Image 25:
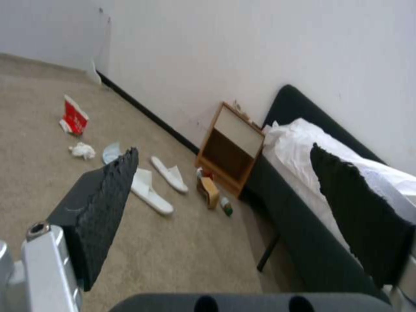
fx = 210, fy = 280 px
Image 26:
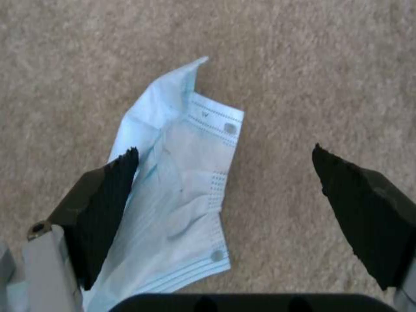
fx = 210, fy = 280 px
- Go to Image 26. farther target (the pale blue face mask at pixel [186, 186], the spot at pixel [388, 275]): the pale blue face mask at pixel [186, 186]
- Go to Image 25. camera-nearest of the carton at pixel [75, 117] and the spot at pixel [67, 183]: the spot at pixel [67, 183]
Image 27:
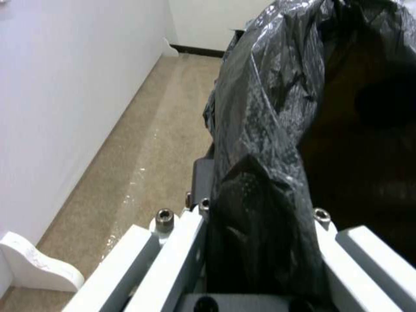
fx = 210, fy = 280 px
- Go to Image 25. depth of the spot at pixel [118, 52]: 183.5 cm
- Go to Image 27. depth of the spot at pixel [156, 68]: 153.8 cm
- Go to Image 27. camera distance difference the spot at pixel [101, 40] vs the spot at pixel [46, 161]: 23.4 cm
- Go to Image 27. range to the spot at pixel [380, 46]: 14.6 cm
